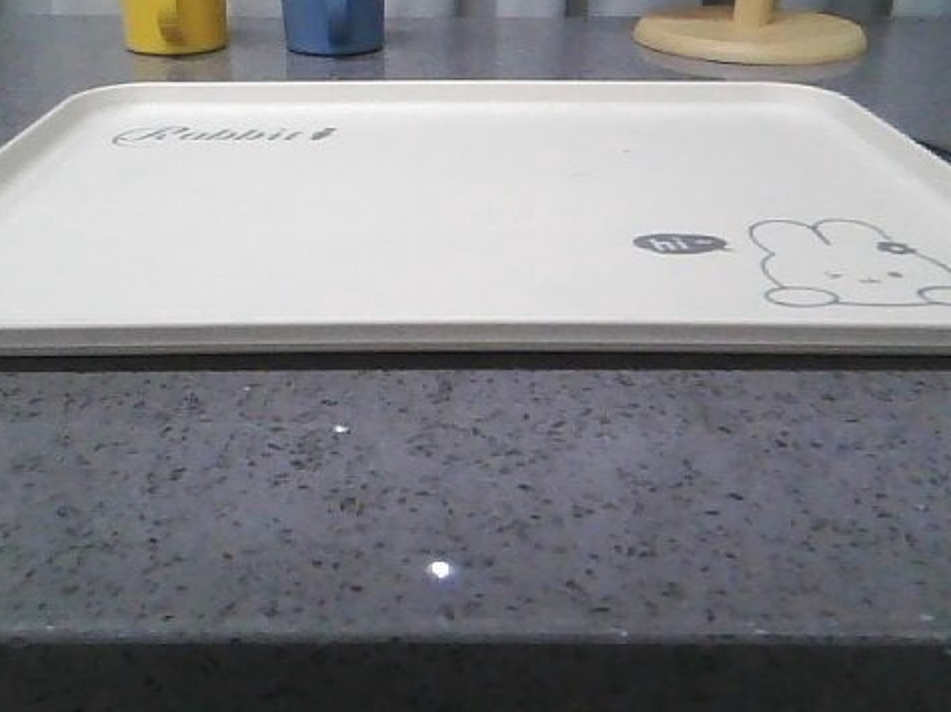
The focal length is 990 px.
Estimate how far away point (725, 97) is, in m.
0.503
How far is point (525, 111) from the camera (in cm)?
50.2
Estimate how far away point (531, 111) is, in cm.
50.2
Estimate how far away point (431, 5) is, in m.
0.769
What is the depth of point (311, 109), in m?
0.503
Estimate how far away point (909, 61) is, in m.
0.782
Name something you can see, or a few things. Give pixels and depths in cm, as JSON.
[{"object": "wooden mug tree stand", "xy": [755, 33], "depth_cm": 66.3}, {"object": "cream rabbit serving tray", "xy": [929, 251], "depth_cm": 34.3}]
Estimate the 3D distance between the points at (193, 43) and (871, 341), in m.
0.489
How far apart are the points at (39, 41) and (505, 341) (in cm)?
72.2
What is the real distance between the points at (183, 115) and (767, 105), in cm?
29.8
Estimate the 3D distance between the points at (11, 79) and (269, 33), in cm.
26.1
